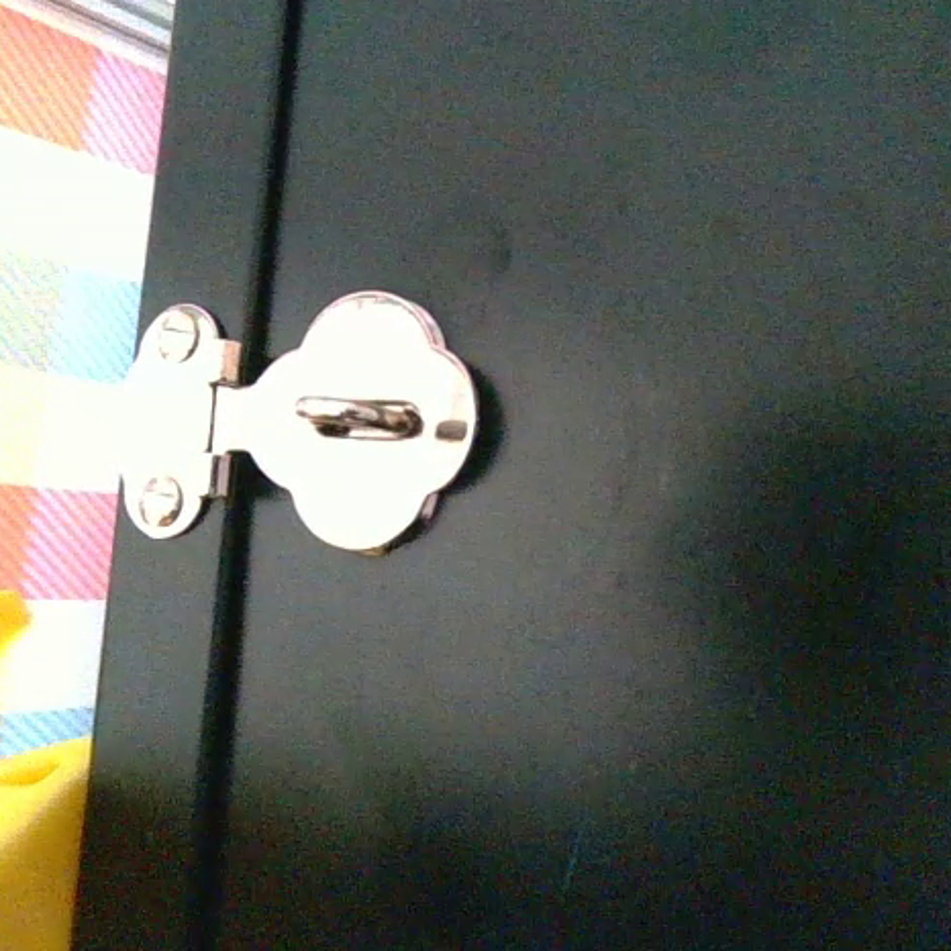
Is the silver hasp at (341, 425) leftward or rightward of the gripper?
Options: right | left
Answer: left
End effector frame, image vertical: up or down toward the silver hasp at (341, 425)?
Options: up | down
Answer: up
Please tell me the depth of the silver hasp at (341, 425) as seen from the camera.
Options: 44 mm | 76 mm
Answer: 76 mm
